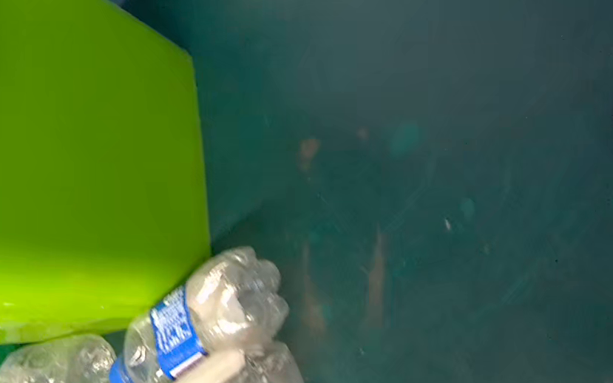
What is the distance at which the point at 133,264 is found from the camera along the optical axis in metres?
0.325

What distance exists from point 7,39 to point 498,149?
29.1 cm

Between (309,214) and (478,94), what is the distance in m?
0.124

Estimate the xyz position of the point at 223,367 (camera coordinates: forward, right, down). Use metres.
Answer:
(0.300, -0.051, 0.096)

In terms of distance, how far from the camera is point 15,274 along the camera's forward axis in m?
0.251

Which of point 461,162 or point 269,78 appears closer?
point 461,162

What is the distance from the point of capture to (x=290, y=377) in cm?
32.6

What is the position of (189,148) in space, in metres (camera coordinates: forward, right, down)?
(0.407, -0.099, -0.035)

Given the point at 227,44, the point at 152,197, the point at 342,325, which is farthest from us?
the point at 227,44

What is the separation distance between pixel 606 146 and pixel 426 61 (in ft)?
0.341

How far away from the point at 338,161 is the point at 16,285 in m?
0.216

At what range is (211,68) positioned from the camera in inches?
17.14

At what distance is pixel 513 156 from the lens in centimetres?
29.7

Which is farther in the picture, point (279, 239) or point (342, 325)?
point (279, 239)

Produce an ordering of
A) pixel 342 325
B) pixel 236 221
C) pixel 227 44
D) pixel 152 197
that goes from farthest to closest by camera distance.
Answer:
1. pixel 227 44
2. pixel 236 221
3. pixel 152 197
4. pixel 342 325

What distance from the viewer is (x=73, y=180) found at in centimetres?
29.0

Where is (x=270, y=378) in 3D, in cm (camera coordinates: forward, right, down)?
(31.0, -2.5, 10.3)

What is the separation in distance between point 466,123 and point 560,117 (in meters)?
0.044

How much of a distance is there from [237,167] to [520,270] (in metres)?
0.203

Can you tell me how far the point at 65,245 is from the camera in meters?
0.277

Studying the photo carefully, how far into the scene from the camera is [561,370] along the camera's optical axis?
0.893 feet

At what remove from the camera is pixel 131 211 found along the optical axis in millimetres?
331

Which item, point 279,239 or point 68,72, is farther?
point 279,239
